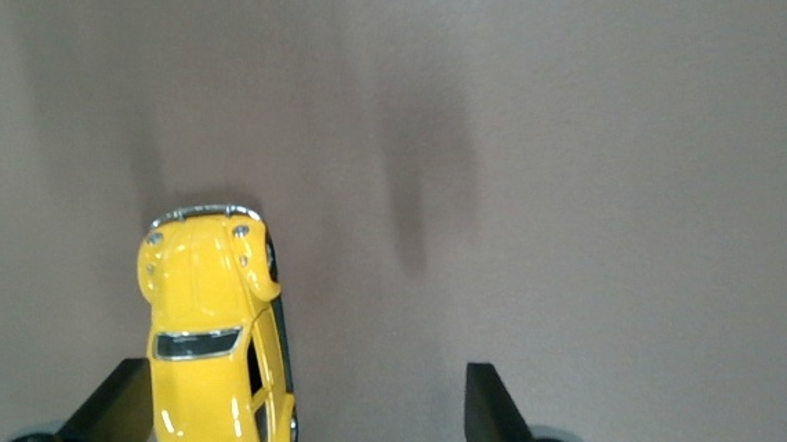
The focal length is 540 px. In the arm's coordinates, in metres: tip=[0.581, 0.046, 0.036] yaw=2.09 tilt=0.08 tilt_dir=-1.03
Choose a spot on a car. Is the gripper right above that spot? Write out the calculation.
Car: pixel (217, 365)
Spot straight below the gripper: (326, 329)
Offset right in the image ≈ -0.030 m
Offset up in the image ≈ 0.002 m
Image right, in the arm's axes = (cos(yaw), sin(yaw)) = (cos(2.09), sin(2.09)) = (-0.496, 0.868)
Image up, in the arm's axes = (-sin(yaw), cos(yaw)) = (-0.868, -0.496)
Move = offset right · image right + offset up · image up = -0.030 · (-0.496, 0.868) + 0.002 · (-0.868, -0.496) = (0.013, -0.027) m
New position = tip + move = (0.581, 0.046) + (0.013, -0.027) = (0.594, 0.019) m
Length of the move = √(0.013² + (-0.027)²) = 0.030 m
Lined up (within 0.02 m)? 0.030 ≥ 0.02, so no
